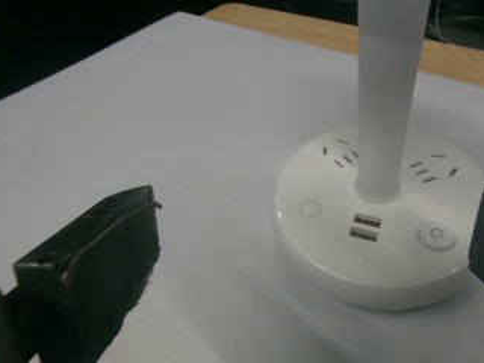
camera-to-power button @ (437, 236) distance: 15 centimetres
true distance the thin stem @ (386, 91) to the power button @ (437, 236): 7 centimetres
